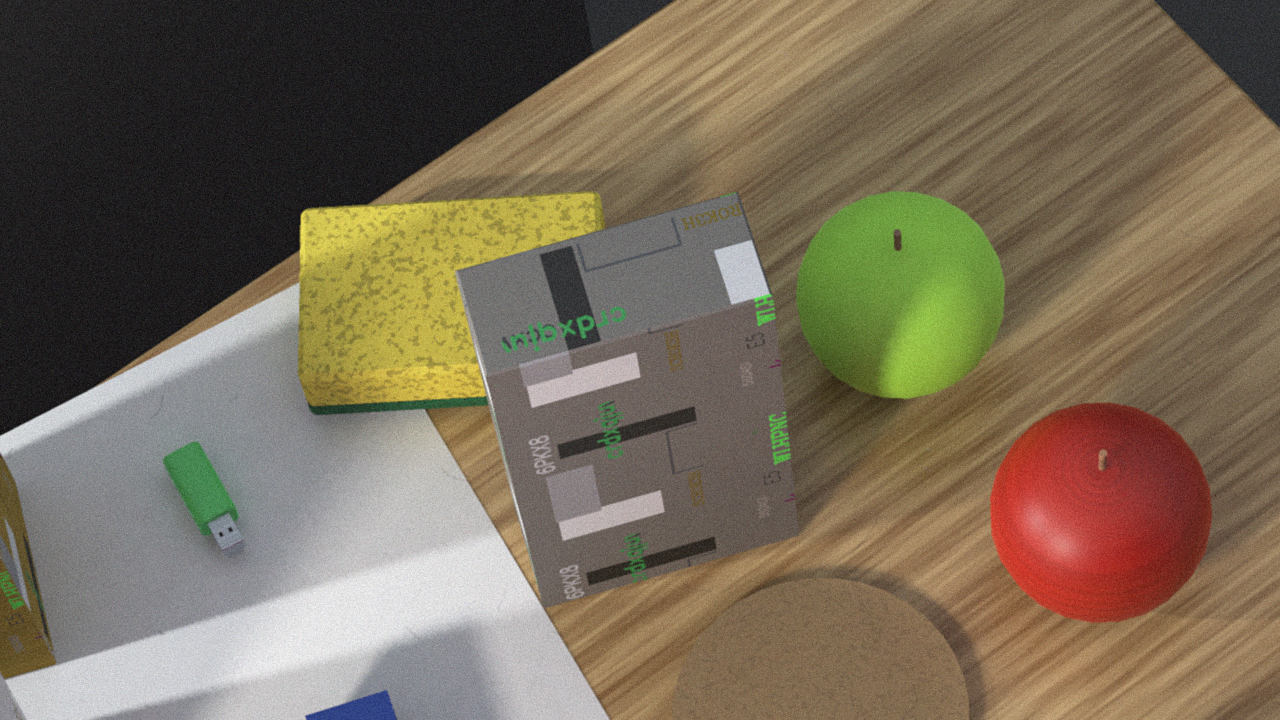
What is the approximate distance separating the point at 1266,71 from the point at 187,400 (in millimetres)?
956

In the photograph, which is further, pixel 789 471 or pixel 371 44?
pixel 371 44

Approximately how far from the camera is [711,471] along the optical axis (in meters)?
1.264

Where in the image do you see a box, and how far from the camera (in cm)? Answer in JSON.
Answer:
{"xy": [636, 397], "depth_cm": 120.7}

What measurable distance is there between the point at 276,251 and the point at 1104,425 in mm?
884

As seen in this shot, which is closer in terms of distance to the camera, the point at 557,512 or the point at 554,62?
the point at 557,512

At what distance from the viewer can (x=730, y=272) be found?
3.871ft

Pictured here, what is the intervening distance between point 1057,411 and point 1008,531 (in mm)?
45

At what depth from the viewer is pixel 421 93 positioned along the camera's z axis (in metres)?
2.052

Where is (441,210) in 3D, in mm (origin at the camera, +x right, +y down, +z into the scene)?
(-68, -51, 1360)

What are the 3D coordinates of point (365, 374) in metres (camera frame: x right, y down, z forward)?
(-0.092, 0.005, 1.334)

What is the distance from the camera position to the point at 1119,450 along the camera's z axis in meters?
1.256

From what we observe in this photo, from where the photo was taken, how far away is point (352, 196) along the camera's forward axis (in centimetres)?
208.4

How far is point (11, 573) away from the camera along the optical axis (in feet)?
4.156

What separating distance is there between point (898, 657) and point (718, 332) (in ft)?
0.538

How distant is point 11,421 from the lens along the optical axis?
6.678ft

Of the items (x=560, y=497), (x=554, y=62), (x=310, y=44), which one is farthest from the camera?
(x=554, y=62)

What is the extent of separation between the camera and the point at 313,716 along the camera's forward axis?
1.280 meters
